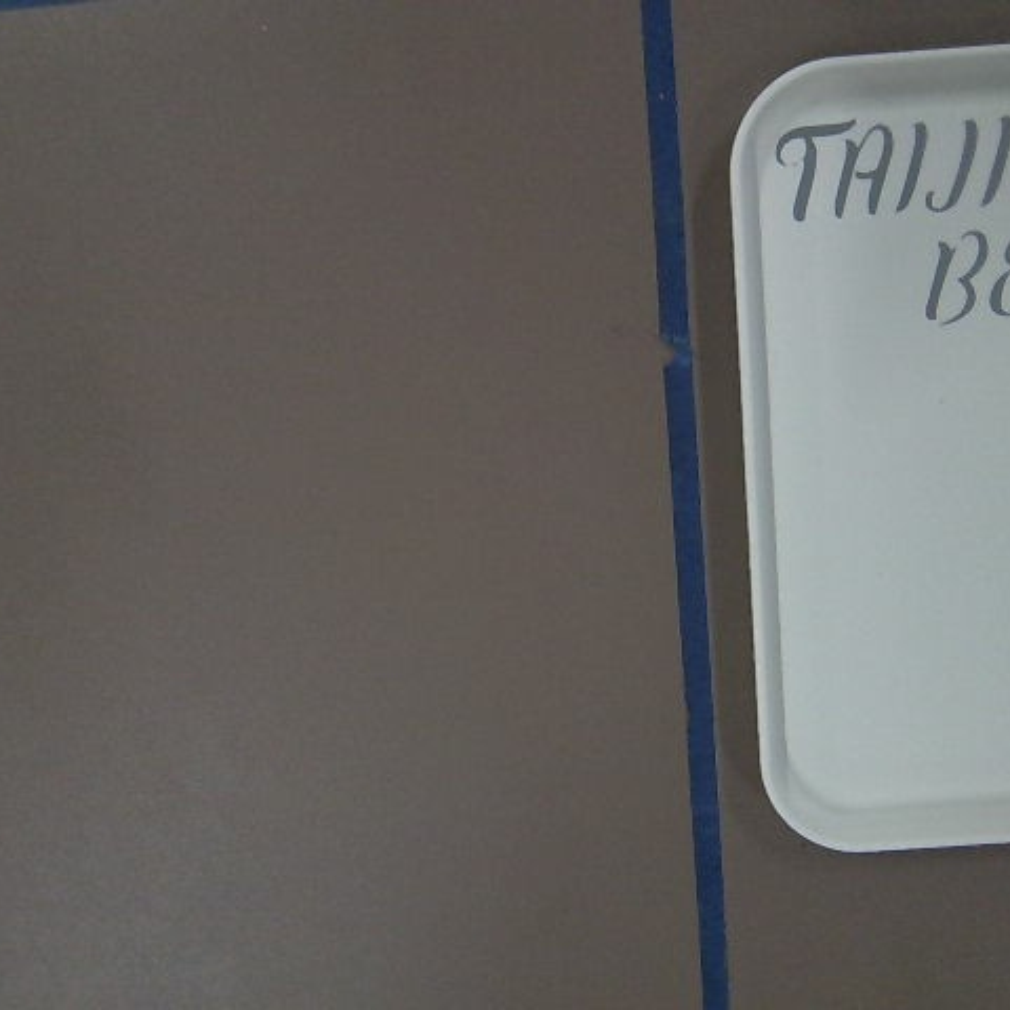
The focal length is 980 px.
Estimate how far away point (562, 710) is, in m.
0.351
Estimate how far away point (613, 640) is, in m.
0.347
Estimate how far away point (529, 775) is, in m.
0.354
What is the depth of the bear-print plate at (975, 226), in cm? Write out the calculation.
True size ≈ 26.8 cm
Edge pixels: (968, 49), (1006, 841)
Apparent size = sqrt((1006 - 968)^2 + (841 - 49)^2) = 793 px
Depth = focal length * true size / apparent size = 980 * 26.8 / 793 = 33.1 cm
